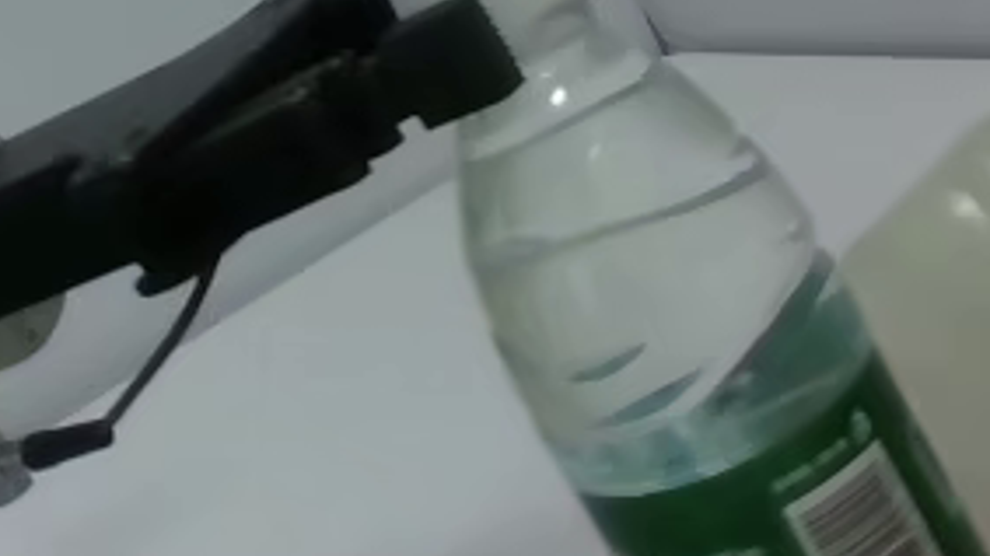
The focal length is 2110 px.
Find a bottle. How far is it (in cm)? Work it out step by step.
Pixel: (683, 344)
Edge pixels: (572, 484), (866, 329)
Size in the image = √((866 − 572)² + (484 − 329)²) = 332 px
Actual size ≈ 6.0 cm
Distance from the camera = focal length × actual size / size in the image = 2110 × 6.0 / 332 = 38.1 cm
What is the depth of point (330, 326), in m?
0.879
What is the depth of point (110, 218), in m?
0.409
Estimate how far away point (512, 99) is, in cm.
37.3
